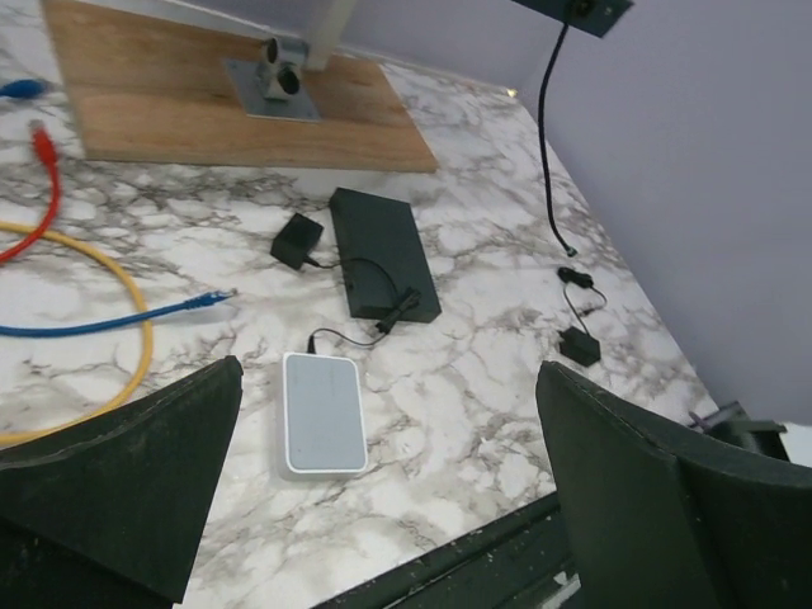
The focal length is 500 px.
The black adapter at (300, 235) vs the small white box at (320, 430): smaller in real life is the black adapter.
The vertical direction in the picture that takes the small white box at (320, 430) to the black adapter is up.
